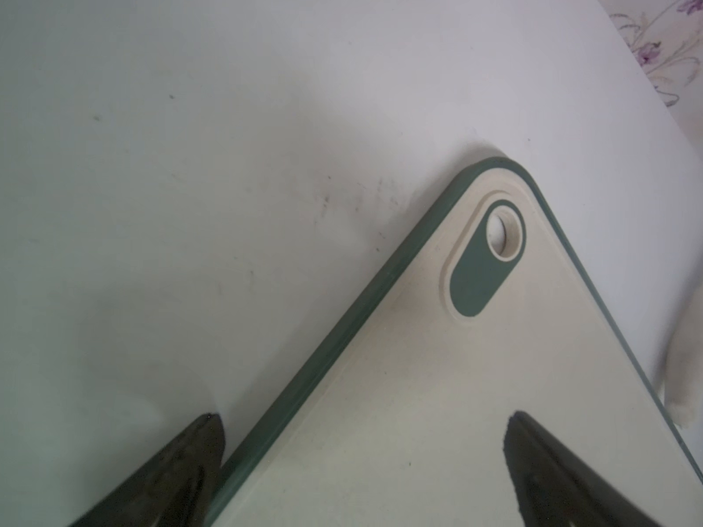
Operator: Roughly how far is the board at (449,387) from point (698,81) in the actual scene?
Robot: 14.7 inches
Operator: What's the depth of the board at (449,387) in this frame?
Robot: 4.9 inches
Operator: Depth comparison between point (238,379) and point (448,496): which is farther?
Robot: Point (448,496)
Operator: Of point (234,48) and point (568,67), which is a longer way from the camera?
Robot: Point (568,67)
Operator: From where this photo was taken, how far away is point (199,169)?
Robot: 3.7 inches
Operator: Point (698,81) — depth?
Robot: 10.0 inches
